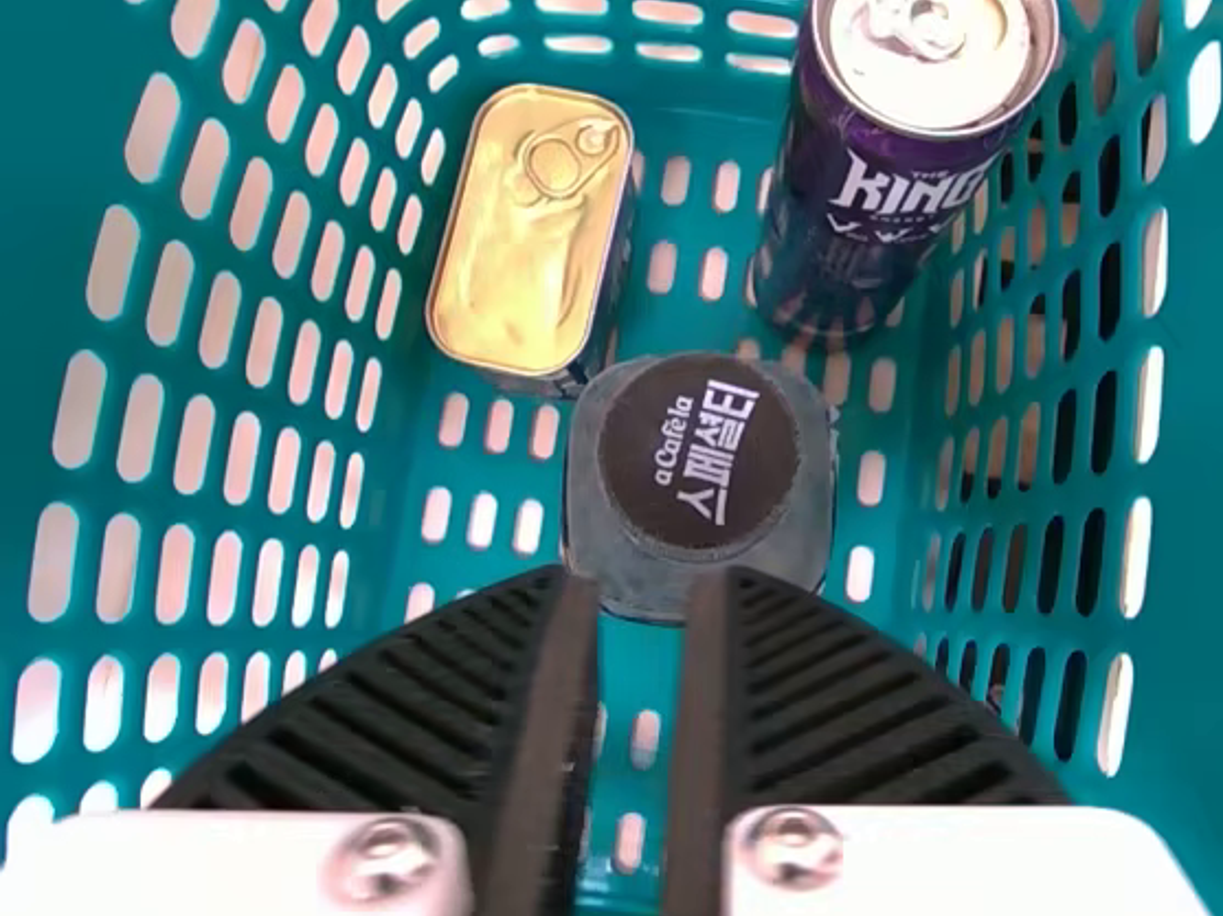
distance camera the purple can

Approximately 7.9 in.

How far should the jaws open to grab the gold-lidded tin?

Best guess: 2.2 in.

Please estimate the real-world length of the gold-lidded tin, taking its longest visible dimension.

About 4.0 in, I think.

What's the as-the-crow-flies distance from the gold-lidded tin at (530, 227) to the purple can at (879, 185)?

About 5.2 in.

